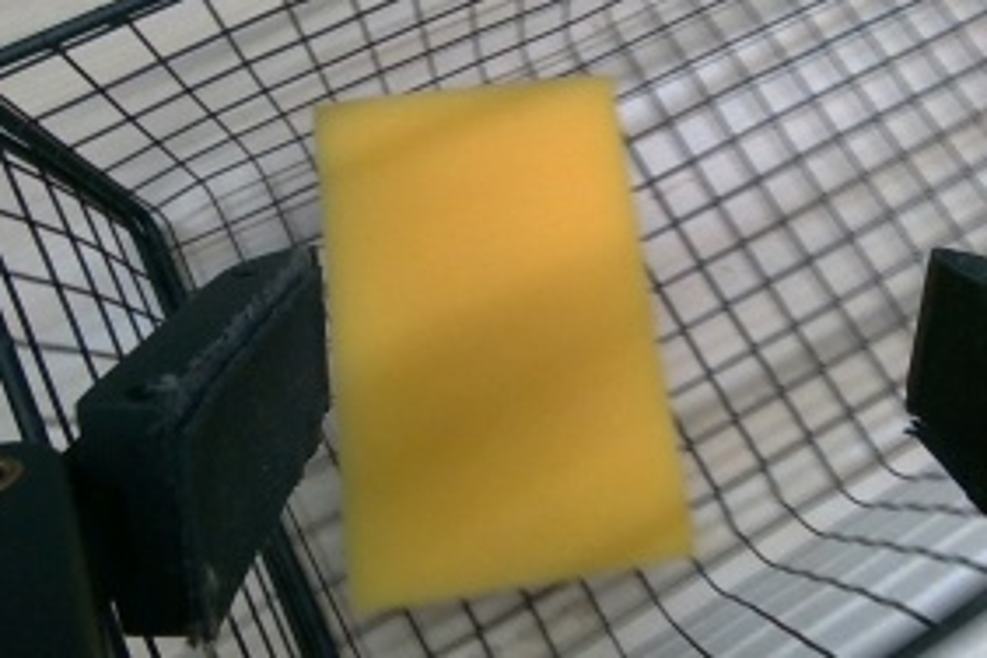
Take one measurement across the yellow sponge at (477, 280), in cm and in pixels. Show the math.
Physical size ≈ 10.4 cm
Edge pixels: (448, 91), (524, 582)
Size in the image = √((524 - 448)² + (582 - 91)²) = 497 px
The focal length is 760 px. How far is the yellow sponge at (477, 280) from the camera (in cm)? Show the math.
Distance from the camera = focal length · physical size / size in the image = 760 · 10.4 / 497 = 15.9 cm
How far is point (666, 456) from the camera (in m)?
0.154
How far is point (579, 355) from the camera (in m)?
0.158
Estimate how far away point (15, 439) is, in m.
0.182
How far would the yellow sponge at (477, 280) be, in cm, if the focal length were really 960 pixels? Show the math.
Distance from the camera = focal length · physical size / size in the image = 960 · 10.4 / 497 = 20.1 cm
